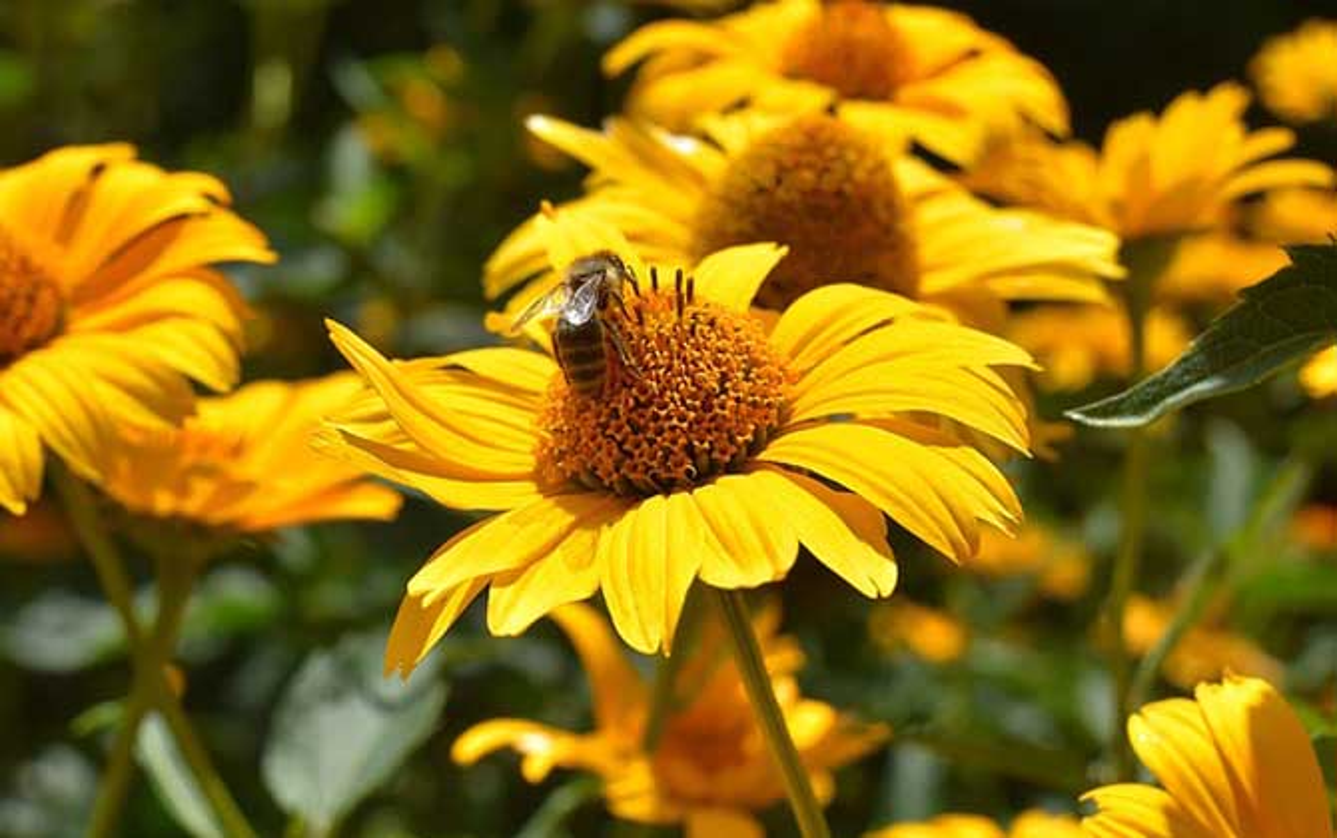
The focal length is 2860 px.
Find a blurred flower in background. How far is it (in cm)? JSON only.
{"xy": [246, 465], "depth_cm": 32.4}
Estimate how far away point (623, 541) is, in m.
0.25
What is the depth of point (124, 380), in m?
0.29
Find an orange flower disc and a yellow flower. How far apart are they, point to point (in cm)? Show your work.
Orange flower disc: pixel (669, 402), depth ≈ 26.8 cm
Yellow flower: pixel (689, 445), depth ≈ 26.5 cm
Gap across the image ≈ 0.4 cm
Depth gap = 26.8 - 26.5 = 0.3 cm
Distance = √(gap across the image² + depth gap²) = √(0.4² + 0.3²) = 0.5 cm
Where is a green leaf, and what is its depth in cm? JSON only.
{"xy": [346, 729], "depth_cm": 31.8}
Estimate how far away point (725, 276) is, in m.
0.29
